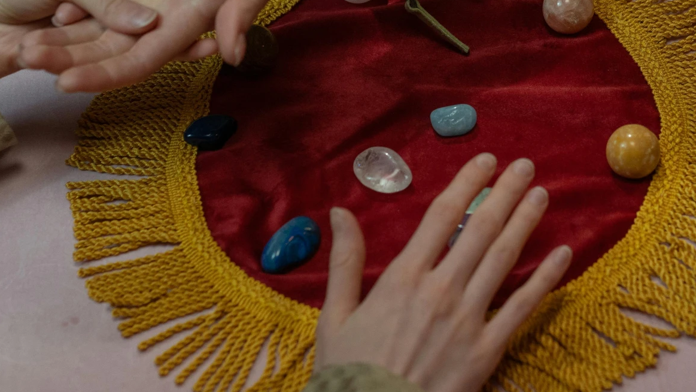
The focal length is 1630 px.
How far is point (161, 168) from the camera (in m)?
0.89
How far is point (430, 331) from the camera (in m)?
0.77
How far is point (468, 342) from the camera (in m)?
0.77
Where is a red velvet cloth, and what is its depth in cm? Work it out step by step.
Position in the image: (394, 106)
Opposite edges: (196, 156), (647, 93)
Apparent size = √((647 - 196)² + (156 - 93)²) = 455 px
Physical size ≈ 25.5 cm
Depth = focal length × physical size / apparent size = 1630 × 25.5 / 455 = 91.4 cm
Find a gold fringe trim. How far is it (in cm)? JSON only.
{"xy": [574, 316], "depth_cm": 81.1}
